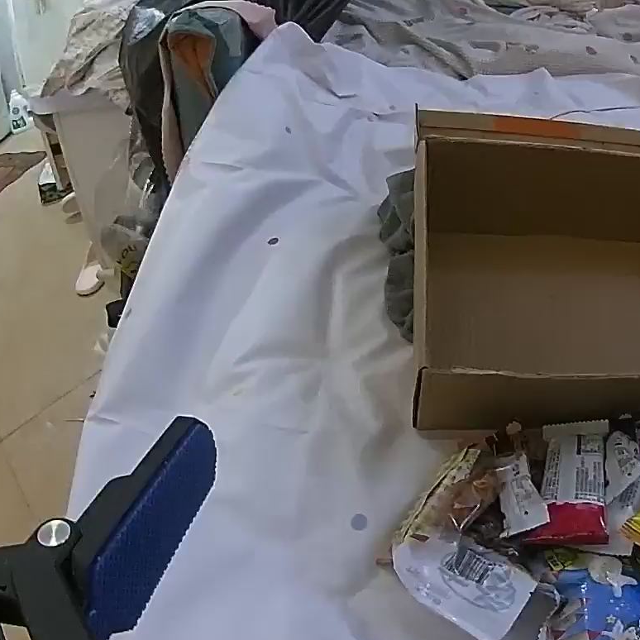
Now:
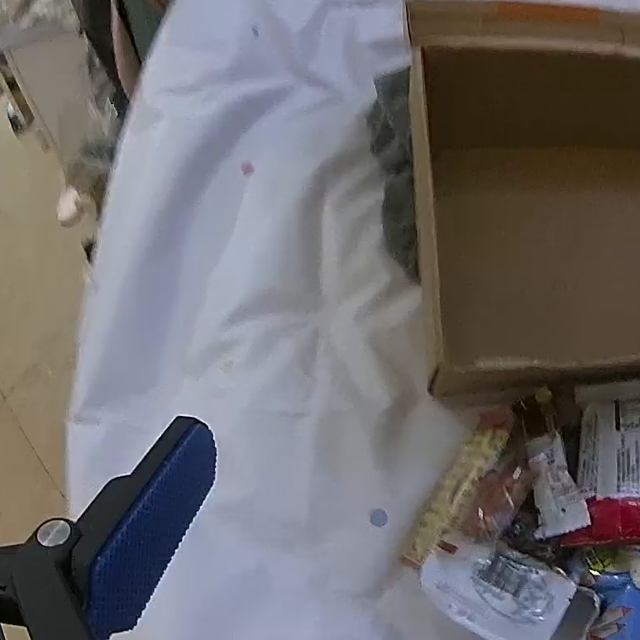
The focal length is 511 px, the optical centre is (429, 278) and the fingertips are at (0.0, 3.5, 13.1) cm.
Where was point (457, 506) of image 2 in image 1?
[430, 508]
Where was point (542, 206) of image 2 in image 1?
[521, 282]
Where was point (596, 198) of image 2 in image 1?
[570, 276]
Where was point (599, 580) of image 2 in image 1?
[559, 578]
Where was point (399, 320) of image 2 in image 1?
[392, 368]
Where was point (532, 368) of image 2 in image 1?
[506, 386]
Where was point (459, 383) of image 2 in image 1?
[439, 409]
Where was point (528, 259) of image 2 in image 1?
[507, 324]
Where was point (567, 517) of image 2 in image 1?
[530, 518]
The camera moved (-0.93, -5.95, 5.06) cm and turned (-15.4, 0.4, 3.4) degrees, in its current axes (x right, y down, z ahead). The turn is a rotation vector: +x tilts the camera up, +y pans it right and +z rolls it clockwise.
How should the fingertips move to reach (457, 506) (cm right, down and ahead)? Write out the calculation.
Match in image 1: (430, 508)
Lens distortion: large, but it has little effect on this depth
Corrected for the turn = (430, 508) rotated by (15.4, -0.4, -3.4) degrees = (435, 357)
Shift in y = 357 − 506 = -149 px
Pixels from centre = 357 − 278 = 79 px
Depth = (focal length × move down − pixels from centre × move ahead) / shift = (511 × (-5.95) − 79 × 5.06) / (-149) = (-3040.45 − 399.74) / (-149) = -3440.19 / (-149) = 23.1 cm
Right of the camera ≈ 1.3 cm
Down from the camera ≈ 11.1 cm
From the fingertips = (right, down, depth) − fingertips = (1.3, 11.1, 23.1) − (0.0, 3.5, 13.1) = (1.3, 7.6, 10.0) cm
If I closed now, would that point be between the fingertips? no
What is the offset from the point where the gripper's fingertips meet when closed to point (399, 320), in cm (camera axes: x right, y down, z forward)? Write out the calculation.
Match in image 1: (392, 368)
Lens distortion: small
Corrected for the turn = (392, 368) rotated by (15.4, -0.4, -3.4) degrees = (390, 232)
Shift in y = 232 − 320 = -88 px
Pixels from centre = 232 − 278 = -46 px
Depth = (focal length × move down − pixels from centre × move ahead) / shift = (511 × (-5.95) − (-46) × 5.06) / (-88) = (-3040.45 − (-232.76)) / (-88) = -2807.69 / (-88) = 31.9 cm
Right of the camera = (x − centre x) × depth / focal length = (399 − 429) × 31.9 / 511 = -1.9 cm
Down from the camera = (y − centre y) × depth / focal length = (320 − 278) × 31.9 / 511 = 2.6 cm
From the fingertips = (right, down, depth) − fingertips = (-1.9, 2.6, 31.9) − (0.0, 3.5, 13.1) = (-1.9, -0.9, 18.8) cm
If I closed now, would that point be between the fingertips? no
